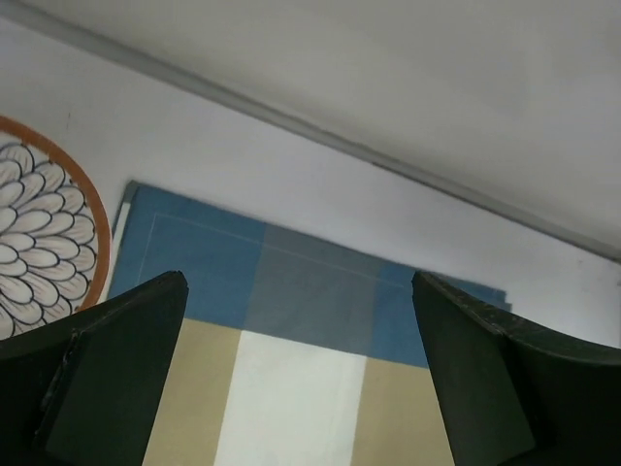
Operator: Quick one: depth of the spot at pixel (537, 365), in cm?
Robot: 6.8 cm.
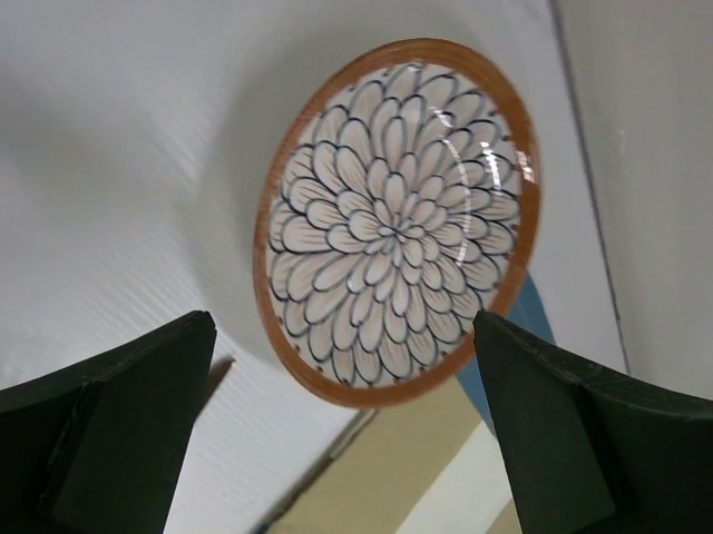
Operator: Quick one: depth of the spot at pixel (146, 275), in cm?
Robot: 19.8 cm.
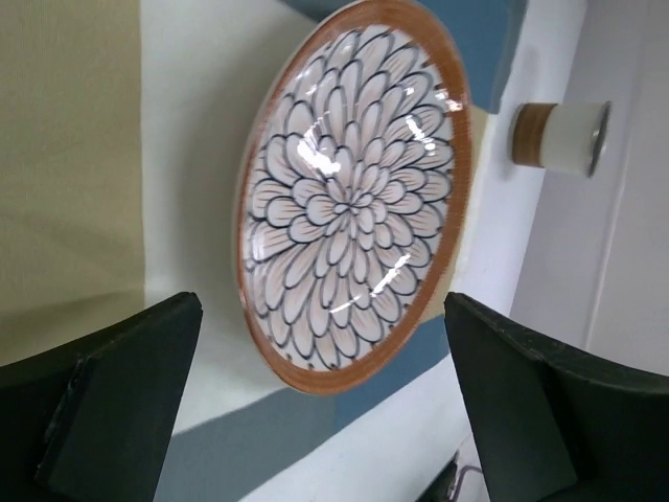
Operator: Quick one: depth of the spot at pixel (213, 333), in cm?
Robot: 19.1 cm.
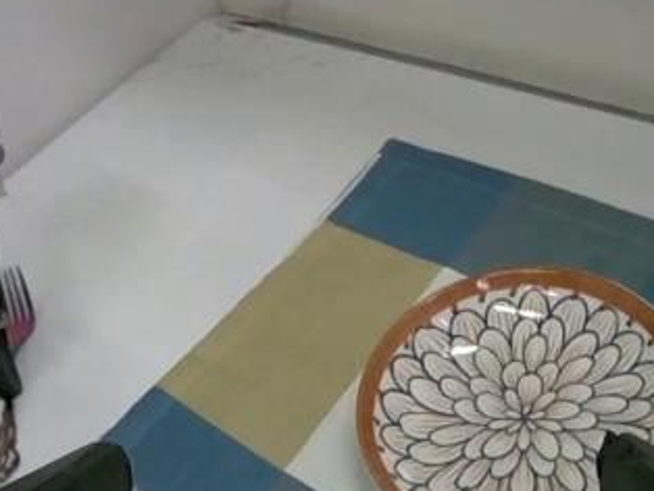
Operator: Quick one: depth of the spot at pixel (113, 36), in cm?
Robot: 93.0 cm.
